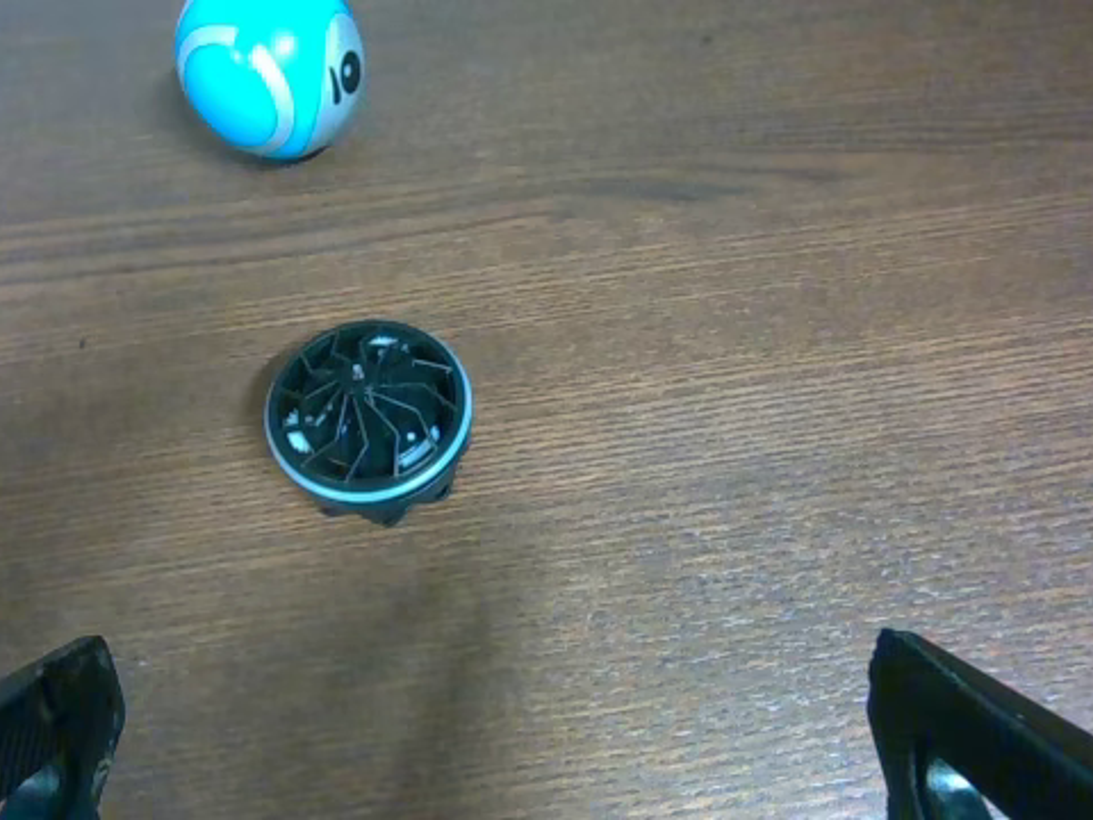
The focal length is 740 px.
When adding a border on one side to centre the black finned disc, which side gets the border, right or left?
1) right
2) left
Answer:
2)
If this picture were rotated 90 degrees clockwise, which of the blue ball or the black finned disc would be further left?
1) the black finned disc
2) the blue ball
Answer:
1)
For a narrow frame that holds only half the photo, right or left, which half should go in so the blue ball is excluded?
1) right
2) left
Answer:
1)
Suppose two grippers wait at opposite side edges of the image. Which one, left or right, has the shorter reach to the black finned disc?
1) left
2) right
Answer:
1)
